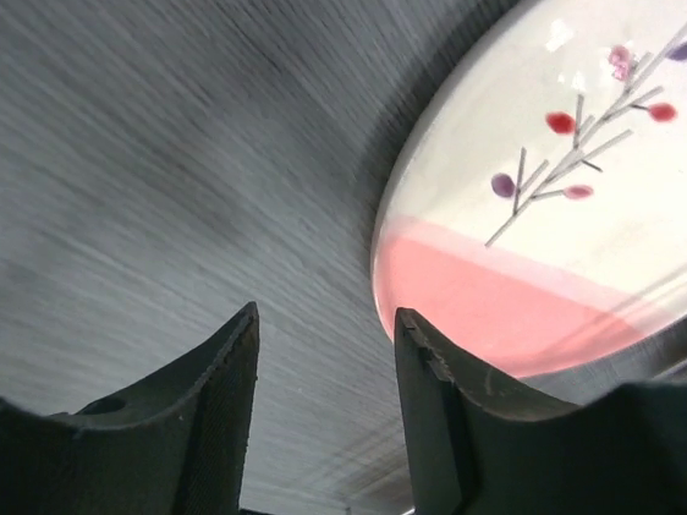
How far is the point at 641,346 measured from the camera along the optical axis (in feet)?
0.99

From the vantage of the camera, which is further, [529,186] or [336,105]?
[529,186]

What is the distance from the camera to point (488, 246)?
18.5 centimetres

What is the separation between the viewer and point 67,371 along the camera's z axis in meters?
0.18

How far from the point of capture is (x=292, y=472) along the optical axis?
288 millimetres

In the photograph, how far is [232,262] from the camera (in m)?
0.16

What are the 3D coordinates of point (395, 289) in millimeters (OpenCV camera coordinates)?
(20, 12, 184)

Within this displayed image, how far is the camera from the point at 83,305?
0.522 ft

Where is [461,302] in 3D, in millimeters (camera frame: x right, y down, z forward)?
(50, 19, 204)

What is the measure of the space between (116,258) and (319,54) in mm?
88

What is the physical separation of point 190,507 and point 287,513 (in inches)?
11.47

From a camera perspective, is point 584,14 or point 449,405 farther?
point 584,14

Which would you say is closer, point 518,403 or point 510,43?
point 518,403

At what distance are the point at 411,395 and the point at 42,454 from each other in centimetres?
8.7

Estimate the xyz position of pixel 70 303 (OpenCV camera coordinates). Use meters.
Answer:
(-0.090, 0.015, 0.157)

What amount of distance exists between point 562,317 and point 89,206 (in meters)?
0.21

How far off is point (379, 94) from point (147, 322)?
11.3 cm

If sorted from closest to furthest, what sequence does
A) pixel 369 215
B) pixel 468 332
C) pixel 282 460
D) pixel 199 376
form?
pixel 199 376 < pixel 369 215 < pixel 468 332 < pixel 282 460

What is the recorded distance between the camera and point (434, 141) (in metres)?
0.14

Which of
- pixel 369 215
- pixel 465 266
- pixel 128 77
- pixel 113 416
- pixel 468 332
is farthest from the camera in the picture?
pixel 468 332

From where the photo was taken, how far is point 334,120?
138 millimetres

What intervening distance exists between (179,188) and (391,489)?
29.7 cm

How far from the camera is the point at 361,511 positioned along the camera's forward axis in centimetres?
36.6
